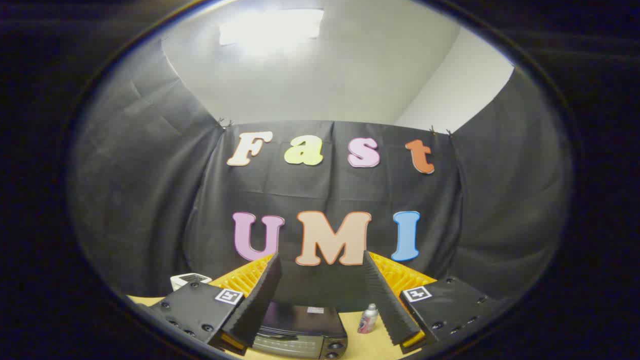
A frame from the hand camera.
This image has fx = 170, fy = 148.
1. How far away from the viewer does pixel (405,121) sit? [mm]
2326 mm
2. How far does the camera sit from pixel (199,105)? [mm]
885 mm
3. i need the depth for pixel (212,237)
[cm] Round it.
75 cm
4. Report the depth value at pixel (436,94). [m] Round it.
1.45 m
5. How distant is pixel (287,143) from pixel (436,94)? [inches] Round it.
79 in
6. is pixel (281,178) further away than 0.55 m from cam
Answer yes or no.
Yes
